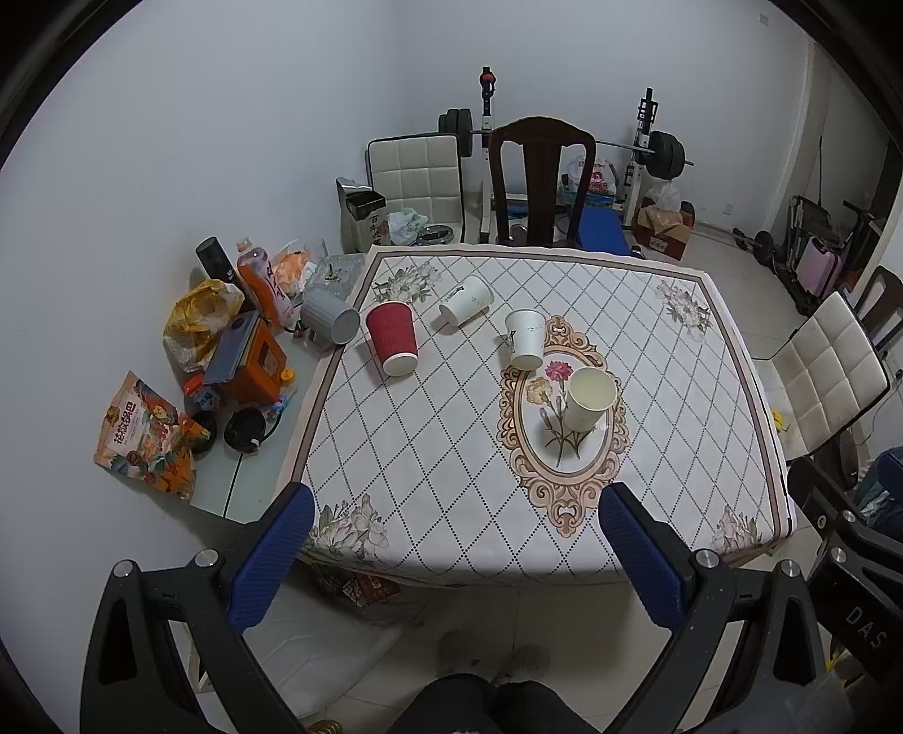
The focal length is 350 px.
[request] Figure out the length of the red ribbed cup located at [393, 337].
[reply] 5.1 inches
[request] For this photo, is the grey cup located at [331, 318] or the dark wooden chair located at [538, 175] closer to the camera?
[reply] The grey cup
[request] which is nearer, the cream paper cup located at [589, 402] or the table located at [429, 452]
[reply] The cream paper cup
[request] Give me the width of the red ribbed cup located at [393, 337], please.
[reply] 2.8 inches
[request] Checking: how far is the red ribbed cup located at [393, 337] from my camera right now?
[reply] 22.0 inches
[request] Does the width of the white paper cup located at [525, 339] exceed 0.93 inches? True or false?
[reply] True
